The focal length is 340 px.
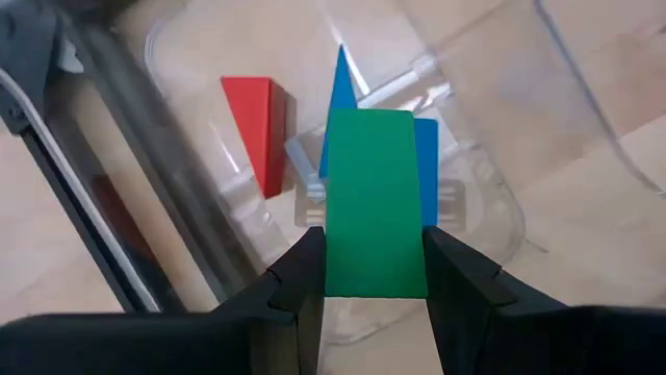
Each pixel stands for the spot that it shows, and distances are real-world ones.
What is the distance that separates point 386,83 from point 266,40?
7.3 centimetres

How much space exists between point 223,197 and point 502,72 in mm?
174

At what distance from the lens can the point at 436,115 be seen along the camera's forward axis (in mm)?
188

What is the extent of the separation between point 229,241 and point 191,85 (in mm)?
95

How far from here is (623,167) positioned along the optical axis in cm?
18.1

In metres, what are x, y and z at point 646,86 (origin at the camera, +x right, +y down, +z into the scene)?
(0.164, -0.055, 0.176)

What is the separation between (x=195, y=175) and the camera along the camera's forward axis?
198mm

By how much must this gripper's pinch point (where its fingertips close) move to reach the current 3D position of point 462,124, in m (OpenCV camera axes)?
(0.060, -0.056, 0.077)

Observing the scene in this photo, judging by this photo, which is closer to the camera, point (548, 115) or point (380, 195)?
point (380, 195)

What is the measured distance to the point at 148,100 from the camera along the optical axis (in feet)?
0.63

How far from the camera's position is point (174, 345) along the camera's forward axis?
3.6 centimetres

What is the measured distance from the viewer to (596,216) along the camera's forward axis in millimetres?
185

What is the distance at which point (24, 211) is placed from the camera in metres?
0.22

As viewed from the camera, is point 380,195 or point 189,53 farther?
point 189,53

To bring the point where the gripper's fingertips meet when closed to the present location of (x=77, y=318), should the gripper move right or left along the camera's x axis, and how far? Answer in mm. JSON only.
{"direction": "left", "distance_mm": 38}

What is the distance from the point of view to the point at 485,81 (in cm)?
18.4

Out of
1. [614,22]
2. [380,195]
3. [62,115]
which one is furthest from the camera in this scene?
[62,115]

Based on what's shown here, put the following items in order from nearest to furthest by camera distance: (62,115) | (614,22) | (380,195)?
(380,195), (614,22), (62,115)

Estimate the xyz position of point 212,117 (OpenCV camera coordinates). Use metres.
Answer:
(-0.073, -0.044, 0.200)

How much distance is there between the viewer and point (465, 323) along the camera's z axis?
0.221 feet

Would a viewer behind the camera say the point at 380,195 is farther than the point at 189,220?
No

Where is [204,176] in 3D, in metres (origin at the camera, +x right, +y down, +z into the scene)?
(-0.079, -0.009, 0.204)

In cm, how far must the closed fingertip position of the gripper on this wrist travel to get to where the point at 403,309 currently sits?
10.6

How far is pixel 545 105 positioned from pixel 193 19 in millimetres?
206

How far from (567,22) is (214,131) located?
0.670 feet

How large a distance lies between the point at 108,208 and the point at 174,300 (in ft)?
0.22

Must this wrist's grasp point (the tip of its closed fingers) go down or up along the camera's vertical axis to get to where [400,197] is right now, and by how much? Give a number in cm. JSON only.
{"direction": "up", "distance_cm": 1.7}
